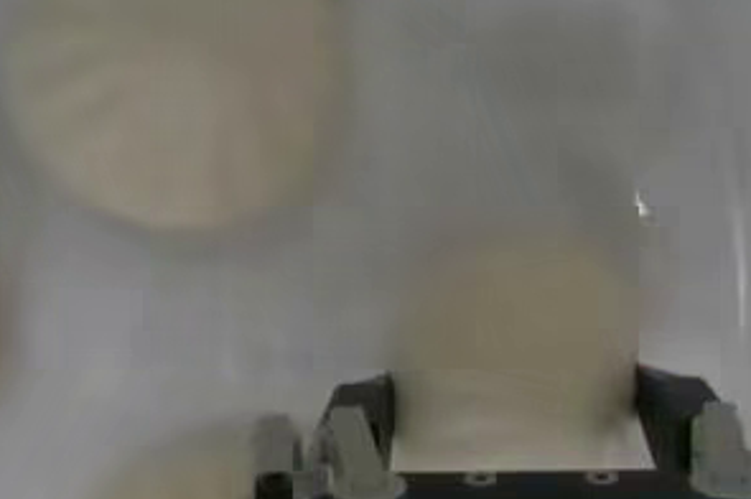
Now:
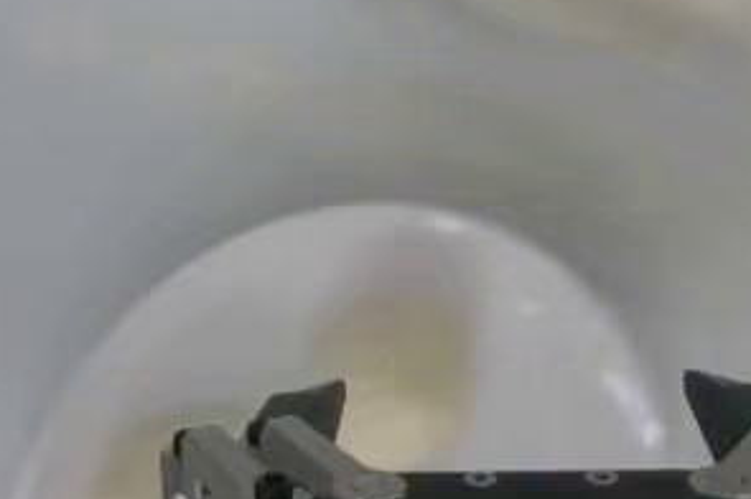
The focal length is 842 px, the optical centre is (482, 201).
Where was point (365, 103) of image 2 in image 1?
out of view
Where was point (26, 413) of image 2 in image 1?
out of view
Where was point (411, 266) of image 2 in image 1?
out of view
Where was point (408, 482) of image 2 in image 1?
on the gripper
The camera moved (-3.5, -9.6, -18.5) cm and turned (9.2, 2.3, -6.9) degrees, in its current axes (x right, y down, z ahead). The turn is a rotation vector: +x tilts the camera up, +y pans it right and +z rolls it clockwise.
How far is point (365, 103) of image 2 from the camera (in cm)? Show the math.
In image 1: out of view, so can't triangulate
Depth by eye ≈ 41.1 cm
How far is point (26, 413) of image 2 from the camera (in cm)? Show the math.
In image 1: out of view, so can't triangulate
Depth by eye ≈ 35.2 cm
